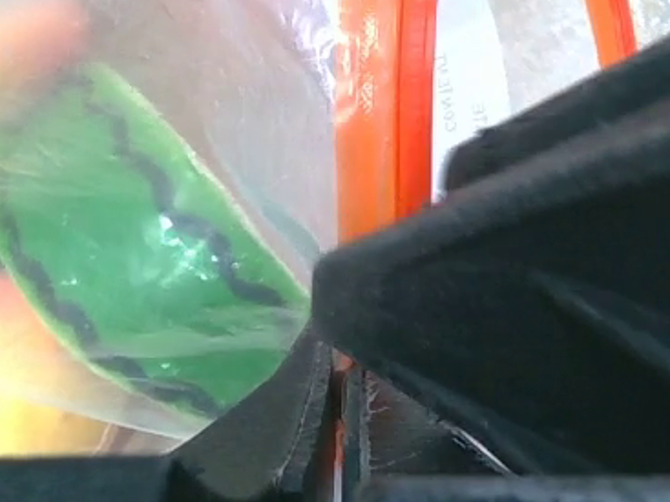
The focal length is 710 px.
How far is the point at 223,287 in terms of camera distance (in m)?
0.205

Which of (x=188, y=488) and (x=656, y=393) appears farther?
(x=656, y=393)

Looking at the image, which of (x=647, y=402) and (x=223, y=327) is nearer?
(x=647, y=402)

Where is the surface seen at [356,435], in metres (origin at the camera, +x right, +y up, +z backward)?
(0.003, -0.022, -0.087)

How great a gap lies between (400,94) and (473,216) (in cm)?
4.2

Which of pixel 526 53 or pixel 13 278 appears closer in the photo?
pixel 13 278

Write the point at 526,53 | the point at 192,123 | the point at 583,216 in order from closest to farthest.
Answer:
1. the point at 583,216
2. the point at 192,123
3. the point at 526,53

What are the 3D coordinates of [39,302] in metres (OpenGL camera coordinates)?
(-0.084, -0.014, -0.209)

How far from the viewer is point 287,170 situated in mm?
307

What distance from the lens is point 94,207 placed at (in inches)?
8.22

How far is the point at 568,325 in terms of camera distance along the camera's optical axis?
2.73 inches

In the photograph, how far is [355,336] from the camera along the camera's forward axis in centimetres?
9.0

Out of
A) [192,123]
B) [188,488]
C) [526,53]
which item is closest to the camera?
[188,488]

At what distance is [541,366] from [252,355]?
0.472 ft

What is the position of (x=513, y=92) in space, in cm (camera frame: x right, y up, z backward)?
(8.5, 7.5, -32.9)

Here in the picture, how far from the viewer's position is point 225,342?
209 mm

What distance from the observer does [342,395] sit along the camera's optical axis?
0.337ft

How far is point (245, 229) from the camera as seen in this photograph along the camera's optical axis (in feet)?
0.666

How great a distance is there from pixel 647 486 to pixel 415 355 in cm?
5.2

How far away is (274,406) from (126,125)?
5.52 inches

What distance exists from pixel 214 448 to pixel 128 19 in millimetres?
266

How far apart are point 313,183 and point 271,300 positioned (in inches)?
4.23

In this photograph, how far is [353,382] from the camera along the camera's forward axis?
0.348 ft
